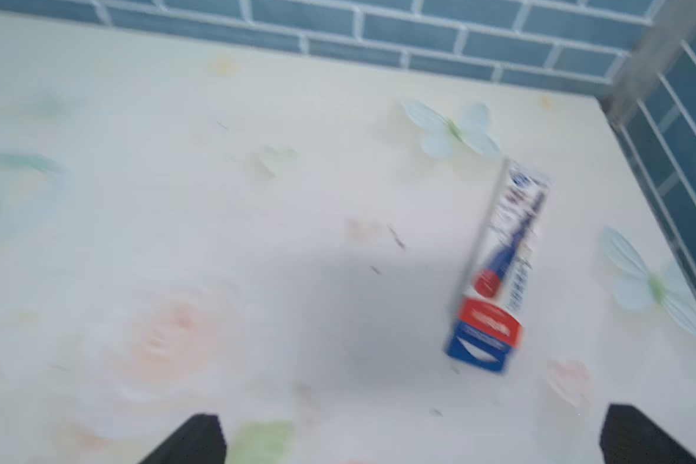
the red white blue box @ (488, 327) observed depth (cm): 29.4
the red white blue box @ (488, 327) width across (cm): 4.7
